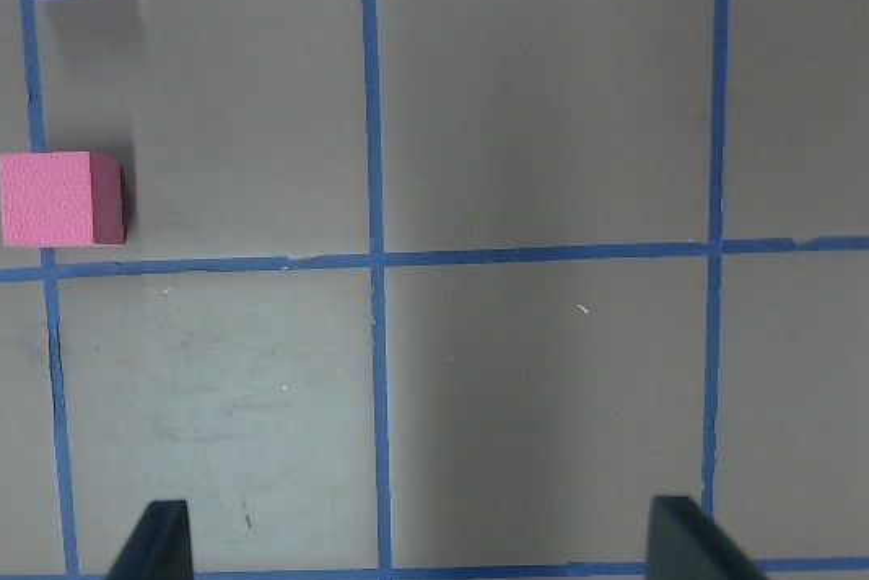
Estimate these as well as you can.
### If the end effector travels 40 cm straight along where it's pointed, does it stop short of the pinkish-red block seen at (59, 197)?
Nope.

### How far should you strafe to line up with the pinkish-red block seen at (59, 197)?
21.4 cm left.

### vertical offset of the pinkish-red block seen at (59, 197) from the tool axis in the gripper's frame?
5.1 cm up.

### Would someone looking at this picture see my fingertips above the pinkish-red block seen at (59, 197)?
Nope.

